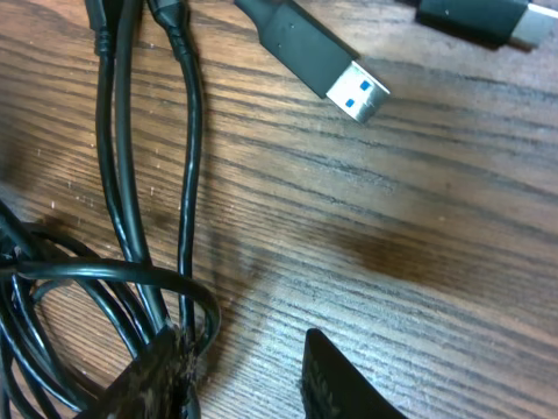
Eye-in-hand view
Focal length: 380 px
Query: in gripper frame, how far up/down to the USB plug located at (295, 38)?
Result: Up: 70 millimetres.
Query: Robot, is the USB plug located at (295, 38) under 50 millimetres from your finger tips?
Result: No.
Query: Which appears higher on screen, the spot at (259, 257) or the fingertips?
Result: The spot at (259, 257).
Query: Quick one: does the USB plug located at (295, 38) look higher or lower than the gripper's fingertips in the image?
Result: Higher.
